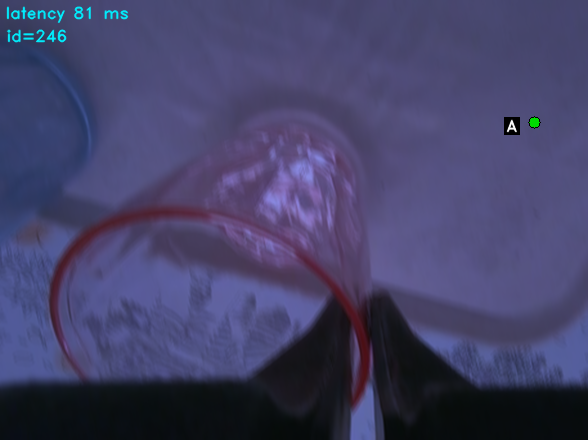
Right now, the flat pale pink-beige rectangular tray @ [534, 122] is 10.0 cm from the gripper tips.
